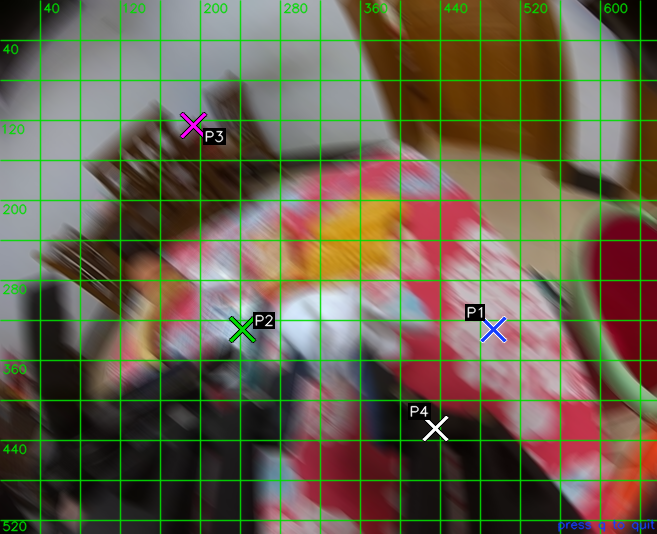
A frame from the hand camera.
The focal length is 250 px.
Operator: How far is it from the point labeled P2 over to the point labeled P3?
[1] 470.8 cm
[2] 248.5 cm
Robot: 2
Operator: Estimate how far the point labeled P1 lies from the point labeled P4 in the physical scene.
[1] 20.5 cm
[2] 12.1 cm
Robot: 2
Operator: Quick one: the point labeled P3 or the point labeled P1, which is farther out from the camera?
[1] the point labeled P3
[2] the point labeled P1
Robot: 1
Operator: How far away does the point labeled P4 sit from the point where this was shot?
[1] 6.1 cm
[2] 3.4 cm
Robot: 1
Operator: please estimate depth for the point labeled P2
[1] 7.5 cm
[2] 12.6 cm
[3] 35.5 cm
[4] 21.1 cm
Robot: 4
